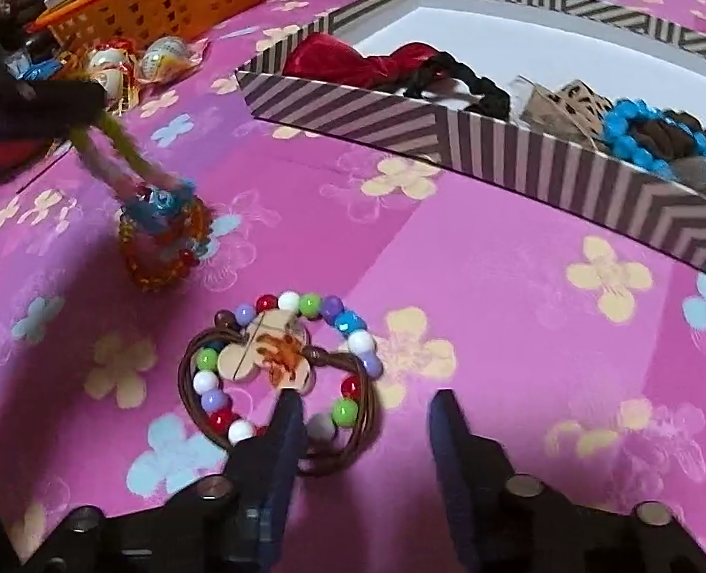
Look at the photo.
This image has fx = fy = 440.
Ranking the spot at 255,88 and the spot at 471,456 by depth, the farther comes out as the spot at 255,88.
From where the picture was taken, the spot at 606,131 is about 0.16 m away.
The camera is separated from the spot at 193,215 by 0.20 m.
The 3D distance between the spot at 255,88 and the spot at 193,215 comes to 0.10 m.
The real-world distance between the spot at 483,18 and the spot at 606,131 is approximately 0.23 m.
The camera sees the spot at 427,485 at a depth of 0.12 m.
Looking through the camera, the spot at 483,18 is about 0.32 m away.
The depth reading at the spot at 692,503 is 0.10 m.
